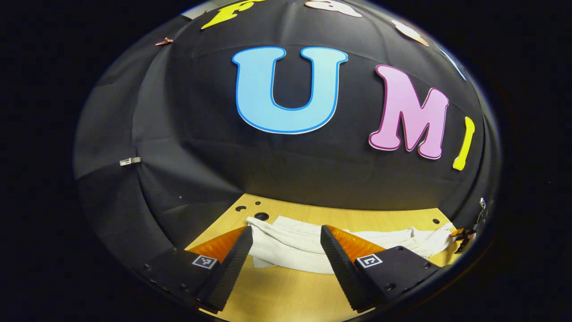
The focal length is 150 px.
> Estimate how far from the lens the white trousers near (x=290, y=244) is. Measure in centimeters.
Approximately 35.1 centimeters.
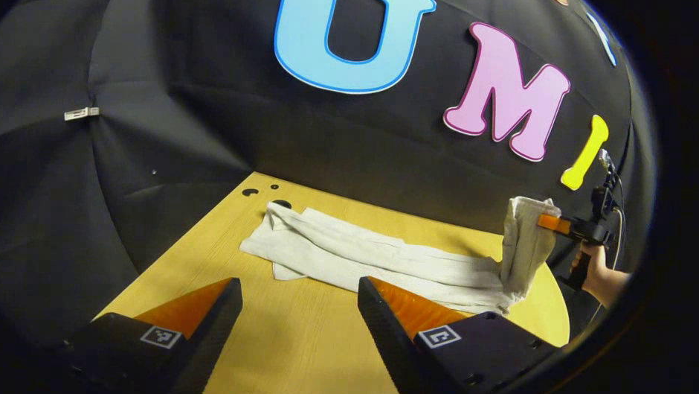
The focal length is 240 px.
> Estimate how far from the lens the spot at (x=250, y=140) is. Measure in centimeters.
Approximately 57.3 centimeters.
